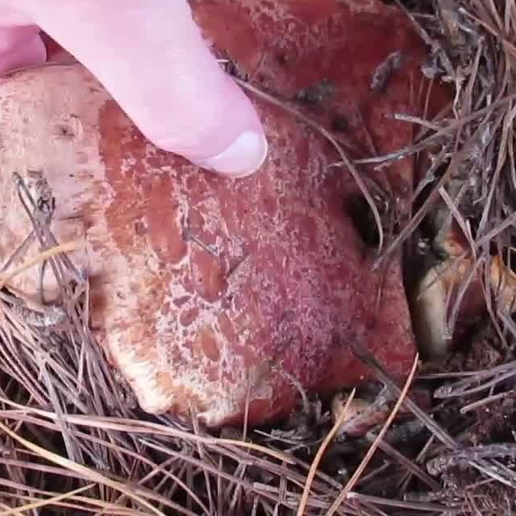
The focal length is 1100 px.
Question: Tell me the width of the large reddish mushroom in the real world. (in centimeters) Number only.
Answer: 12.9

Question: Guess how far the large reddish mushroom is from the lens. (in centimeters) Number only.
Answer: 29.3

